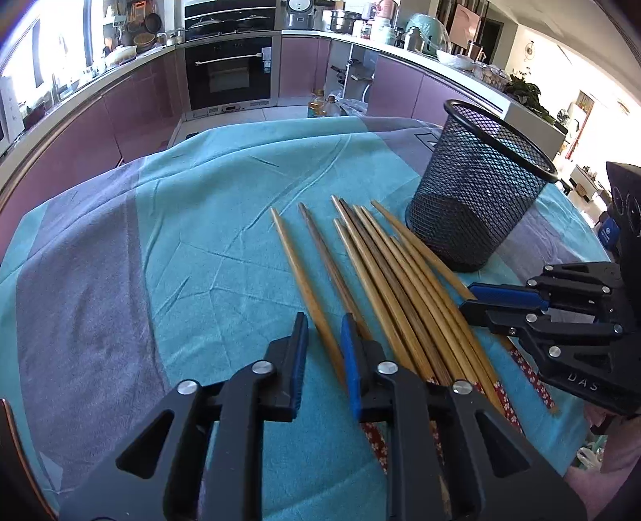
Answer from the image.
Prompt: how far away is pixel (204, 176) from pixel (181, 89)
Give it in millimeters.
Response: 2149 mm

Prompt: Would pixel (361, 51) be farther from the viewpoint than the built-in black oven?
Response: No

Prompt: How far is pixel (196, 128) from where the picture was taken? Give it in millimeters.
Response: 1634 mm

